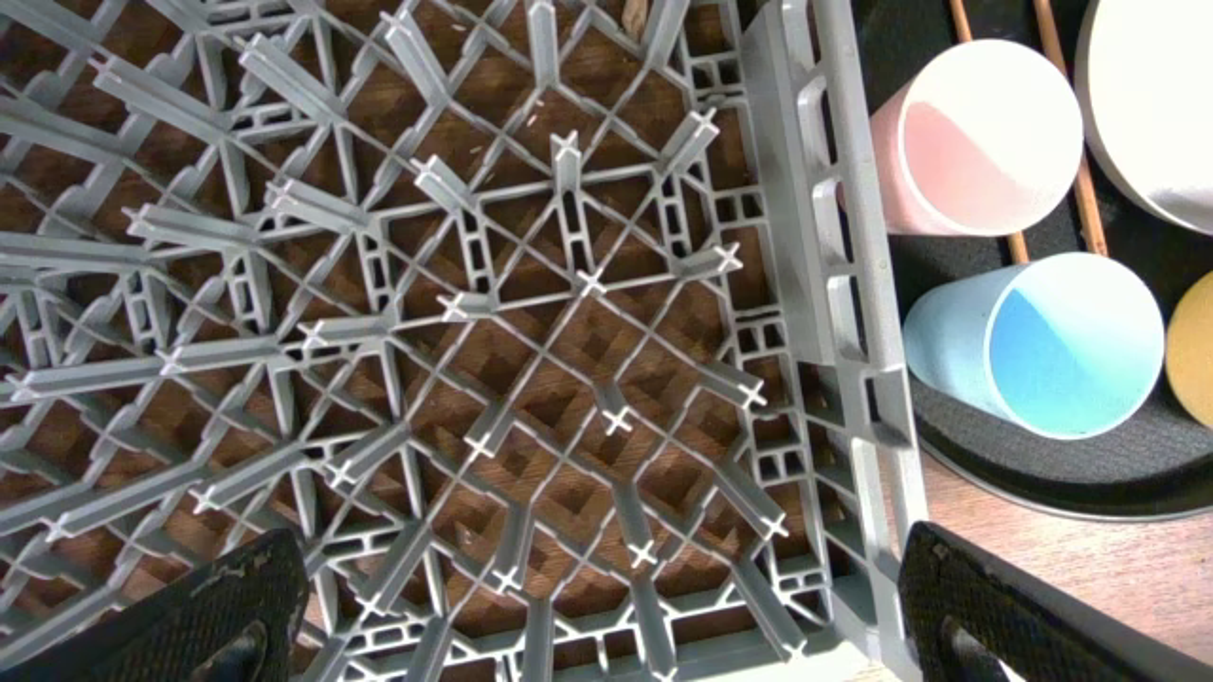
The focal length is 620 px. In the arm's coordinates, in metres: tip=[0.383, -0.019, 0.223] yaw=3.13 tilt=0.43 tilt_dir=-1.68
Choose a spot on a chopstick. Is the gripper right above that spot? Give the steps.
Chopstick: at (1088, 218)
Where the gripper would land: (586, 395)
Error right in the picture ≈ 0.271 m
Error up in the picture ≈ 0.096 m
Picture right, in the arm's axes = (cos(yaw), sin(yaw)) = (cos(3.13), sin(3.13)) = (-1.000, 0.012)
Picture up, in the arm's axes = (-sin(yaw), cos(yaw)) = (-0.012, -1.000)
Move = error right * picture right + error up * picture up = 0.271 * (-1.000, 0.012) + 0.096 * (-0.012, -1.000) = (-0.272, -0.093) m
New position = tip + move = (0.383, -0.019) + (-0.272, -0.093) = (0.111, -0.112) m
Distance to move = sqrt((-0.272)^2 + (-0.093)^2) = 0.287 m
Lined up (within 0.02 m)? 0.287 >= 0.02, so no
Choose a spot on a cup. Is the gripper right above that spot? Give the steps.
Cup: at (1033, 338)
Where the gripper would land: (586, 395)
Error right in the picture ≈ 0.217 m
Error up in the picture ≈ 0.032 m
Picture right, in the arm's axes = (cos(yaw), sin(yaw)) = (cos(3.13), sin(3.13)) = (-1.000, 0.012)
Picture up, in the arm's axes = (-sin(yaw), cos(yaw)) = (-0.012, -1.000)
Move = error right * picture right + error up * picture up = 0.217 * (-1.000, 0.012) + 0.032 * (-0.012, -1.000) = (-0.217, -0.029) m
New position = tip + move = (0.383, -0.019) + (-0.217, -0.029) = (0.166, -0.048) m
Distance to move = sqrt((-0.217)^2 + (-0.029)^2) = 0.219 m
Lined up (within 0.02 m)? 0.219 >= 0.02, so no
